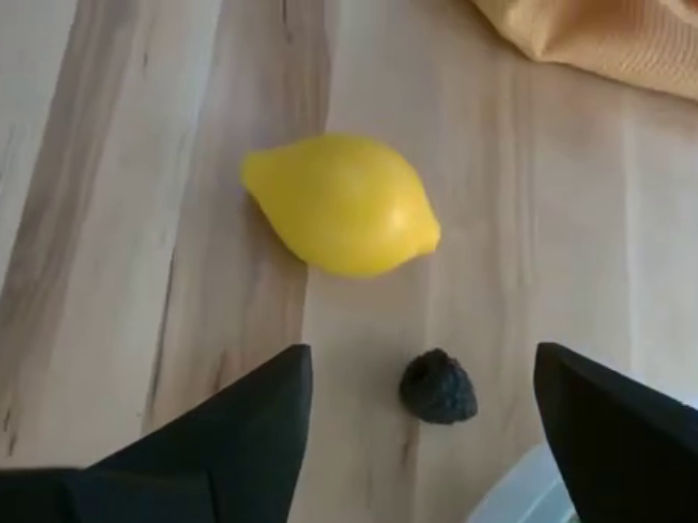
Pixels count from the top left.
### Would a photo of the lemon taken from the same distance as one of the small dark fruit at pixel (x=436, y=388) show it smaller?
1: no
2: yes
1: no

### If a slot were cut just big enough for the small dark fruit at pixel (x=436, y=388) to pass through lying flat, could the lemon also pass through it?
1: no
2: yes
1: no

